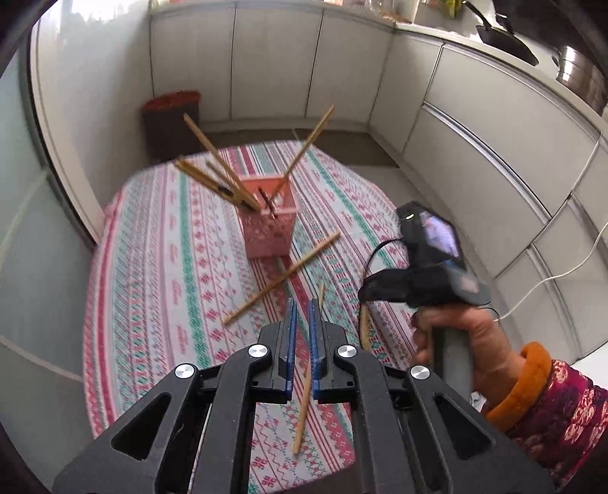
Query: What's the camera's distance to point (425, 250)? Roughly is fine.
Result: 19 cm
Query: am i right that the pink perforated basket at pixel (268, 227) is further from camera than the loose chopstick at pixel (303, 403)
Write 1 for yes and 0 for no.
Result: 1
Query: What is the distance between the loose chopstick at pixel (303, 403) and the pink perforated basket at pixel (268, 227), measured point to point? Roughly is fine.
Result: 22 cm
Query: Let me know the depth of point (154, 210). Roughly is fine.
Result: 37 cm
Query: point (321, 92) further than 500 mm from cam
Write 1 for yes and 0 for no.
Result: 1
